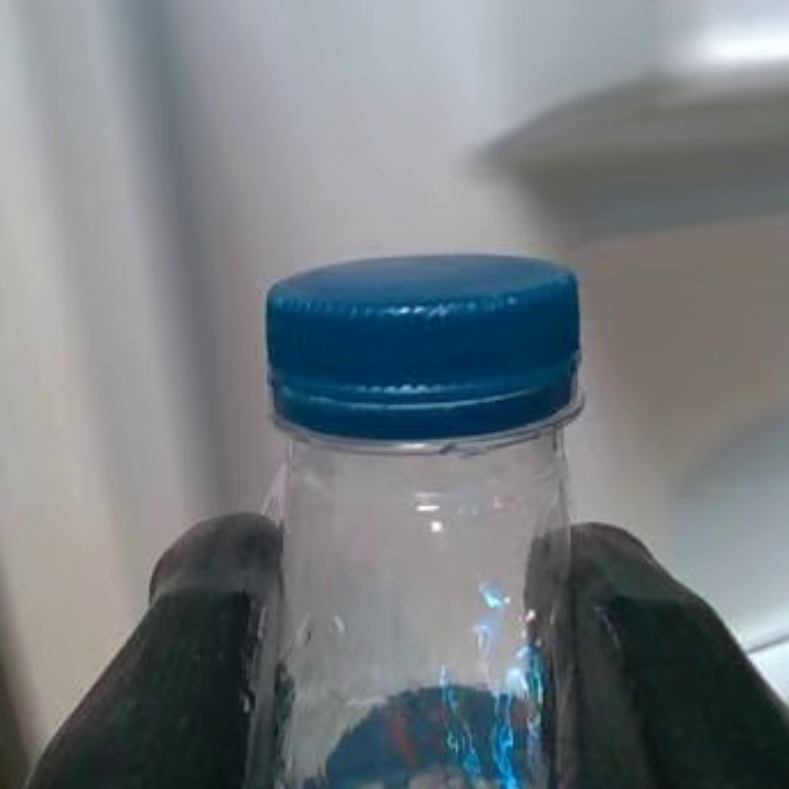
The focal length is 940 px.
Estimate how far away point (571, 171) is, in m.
0.258
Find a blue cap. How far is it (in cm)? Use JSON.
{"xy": [399, 346], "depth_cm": 7.3}
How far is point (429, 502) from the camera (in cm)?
8.0
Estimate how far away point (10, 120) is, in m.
0.218
